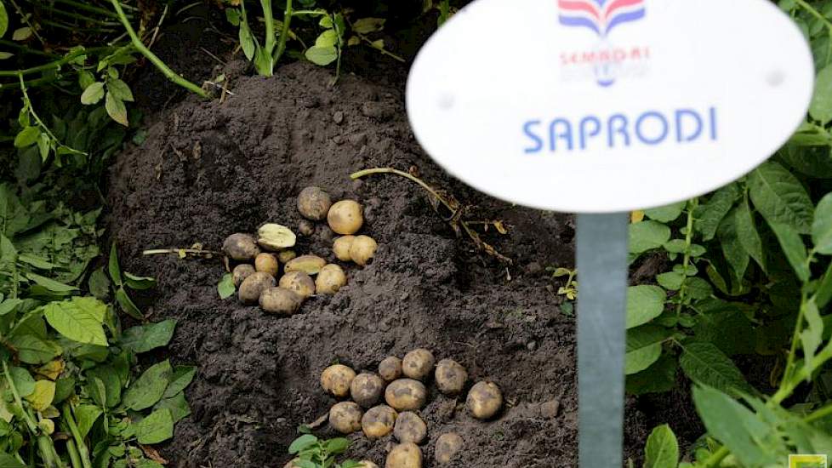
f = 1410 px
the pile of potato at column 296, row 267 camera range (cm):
203
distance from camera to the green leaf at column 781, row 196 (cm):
158
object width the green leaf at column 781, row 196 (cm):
6
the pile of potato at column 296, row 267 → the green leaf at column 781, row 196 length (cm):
74
